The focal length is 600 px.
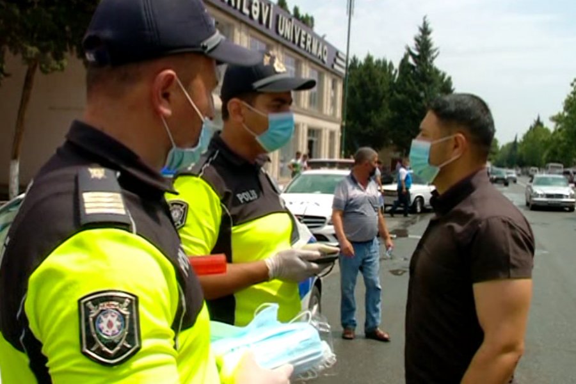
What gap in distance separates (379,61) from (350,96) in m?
5.53

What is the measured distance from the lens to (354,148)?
183 feet

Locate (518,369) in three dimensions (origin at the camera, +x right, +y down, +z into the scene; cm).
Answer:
(203, 156, 530)

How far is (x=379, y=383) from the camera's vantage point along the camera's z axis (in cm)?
491

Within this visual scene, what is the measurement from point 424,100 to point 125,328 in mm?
55253

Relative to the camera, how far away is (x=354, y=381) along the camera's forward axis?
493 centimetres

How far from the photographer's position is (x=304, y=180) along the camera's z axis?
42.9 feet

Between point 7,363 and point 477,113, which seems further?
point 477,113

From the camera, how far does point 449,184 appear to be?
2430 mm

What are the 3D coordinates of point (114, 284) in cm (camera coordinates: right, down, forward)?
(-28, 15, 97)

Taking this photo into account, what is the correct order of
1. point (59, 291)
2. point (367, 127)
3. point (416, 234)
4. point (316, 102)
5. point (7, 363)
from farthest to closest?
point (367, 127)
point (316, 102)
point (416, 234)
point (7, 363)
point (59, 291)

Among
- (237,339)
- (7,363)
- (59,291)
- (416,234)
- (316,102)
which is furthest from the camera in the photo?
(316,102)

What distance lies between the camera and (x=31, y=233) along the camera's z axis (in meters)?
1.05

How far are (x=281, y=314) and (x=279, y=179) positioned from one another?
27178 mm

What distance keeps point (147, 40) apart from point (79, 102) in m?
20.8

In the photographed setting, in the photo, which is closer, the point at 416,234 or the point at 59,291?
the point at 59,291

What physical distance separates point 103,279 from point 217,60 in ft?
2.06

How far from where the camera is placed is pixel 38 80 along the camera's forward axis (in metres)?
21.5

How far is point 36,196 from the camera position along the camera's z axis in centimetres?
112

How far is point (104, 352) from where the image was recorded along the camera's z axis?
954 millimetres

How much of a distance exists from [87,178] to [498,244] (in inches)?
55.7

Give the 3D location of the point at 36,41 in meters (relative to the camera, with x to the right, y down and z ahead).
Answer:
(-6.03, -3.62, 14.48)

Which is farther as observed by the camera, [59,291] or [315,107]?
[315,107]
